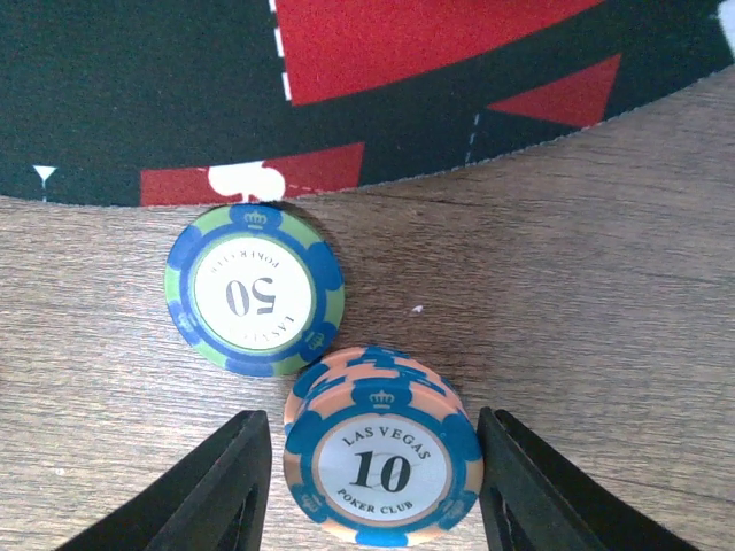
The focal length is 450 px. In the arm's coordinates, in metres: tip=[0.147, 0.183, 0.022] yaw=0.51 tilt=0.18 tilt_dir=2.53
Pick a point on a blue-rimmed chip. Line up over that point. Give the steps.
Blue-rimmed chip: pixel (254, 286)
Where the gripper would land: (372, 437)
Error right in the image ≈ -0.025 m
Error up in the image ≈ 0.030 m
Image right, in the arm's axes = (cos(yaw), sin(yaw)) = (cos(0.51), sin(0.51)) = (0.873, 0.488)
Image up, in the arm's axes = (-sin(yaw), cos(yaw)) = (-0.488, 0.873)
Move = error right × image right + error up × image up = -0.025 × (0.873, 0.488) + 0.030 × (-0.488, 0.873) = (-0.036, 0.014) m
Target = tip + move = (0.147, 0.183) + (-0.036, 0.014) = (0.111, 0.197) m
Distance to move = √((-0.036)² + 0.014²) = 0.039 m
Lined up to begin with (within 0.02 m)? 0.039 ≥ 0.02, so no
